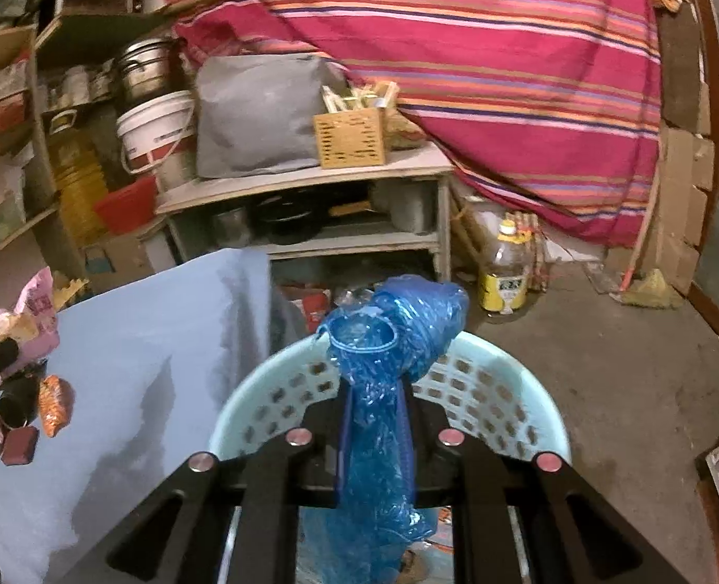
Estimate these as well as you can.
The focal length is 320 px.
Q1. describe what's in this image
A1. A black two-jaw gripper holds a blue plastic bag over a light blue basket in a cluttered room with shelves, a cloth-covered surface and a striped pink cloth hanging at the back.

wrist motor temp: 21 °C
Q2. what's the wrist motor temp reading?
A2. 21 °C

Q3. Measure how much further back the basket at [502, 383] is relative to the blue plastic bag at [377, 450]. Tell me briefly.
A3. by 15 cm

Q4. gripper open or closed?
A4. Partly closed, gripping something

Q5. Checking: how far is the point at [349, 279] from my camera right now? Tell me briefly.
A5. The camera is 103 cm from the point at [349, 279].

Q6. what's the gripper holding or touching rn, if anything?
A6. It's holding a crinkly blue plastic bag.

